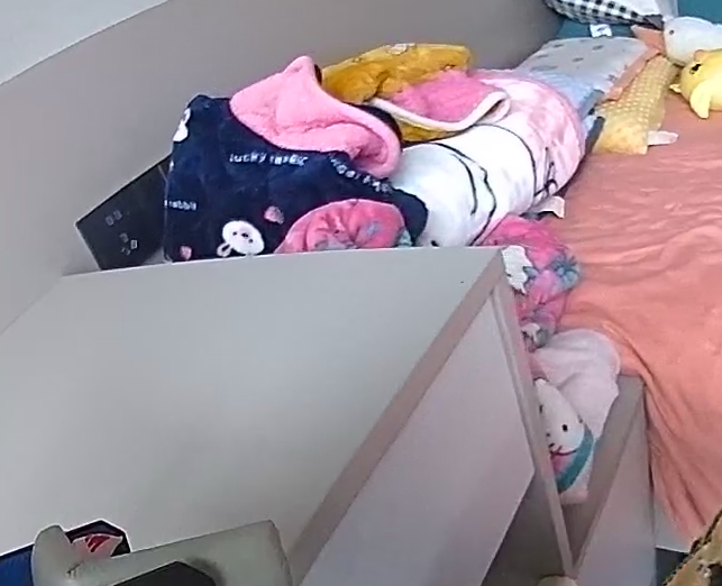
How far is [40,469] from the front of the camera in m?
0.380

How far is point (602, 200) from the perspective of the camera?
3.340ft

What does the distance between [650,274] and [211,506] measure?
0.686 m

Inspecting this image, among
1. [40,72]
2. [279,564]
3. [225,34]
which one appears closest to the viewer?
[279,564]

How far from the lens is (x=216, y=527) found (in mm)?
283

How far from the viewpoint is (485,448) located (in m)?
0.403

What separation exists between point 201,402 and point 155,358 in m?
0.086

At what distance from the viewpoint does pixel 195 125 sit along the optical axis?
2.342 ft

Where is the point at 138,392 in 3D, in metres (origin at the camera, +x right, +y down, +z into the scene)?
(-0.139, 0.056, 0.412)

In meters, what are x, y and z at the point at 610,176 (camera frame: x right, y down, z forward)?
(0.407, -0.210, 1.100)

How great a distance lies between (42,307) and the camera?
0.640 meters

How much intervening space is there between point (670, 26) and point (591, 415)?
122.7 cm

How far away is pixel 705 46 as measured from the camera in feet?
4.398

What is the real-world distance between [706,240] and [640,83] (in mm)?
618

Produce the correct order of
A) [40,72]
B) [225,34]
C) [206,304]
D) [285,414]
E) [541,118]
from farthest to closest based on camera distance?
[541,118] > [225,34] > [40,72] > [206,304] > [285,414]

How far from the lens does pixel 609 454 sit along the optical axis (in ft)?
2.171

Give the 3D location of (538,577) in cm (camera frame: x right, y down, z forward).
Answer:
(15.3, 24.3, 54.4)

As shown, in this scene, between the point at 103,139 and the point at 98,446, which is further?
the point at 103,139

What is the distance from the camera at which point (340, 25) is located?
1076mm

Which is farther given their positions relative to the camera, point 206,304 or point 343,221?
point 343,221

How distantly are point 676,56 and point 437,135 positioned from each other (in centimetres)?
93.6

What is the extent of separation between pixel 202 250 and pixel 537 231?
387 millimetres

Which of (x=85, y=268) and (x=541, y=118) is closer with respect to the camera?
(x=85, y=268)
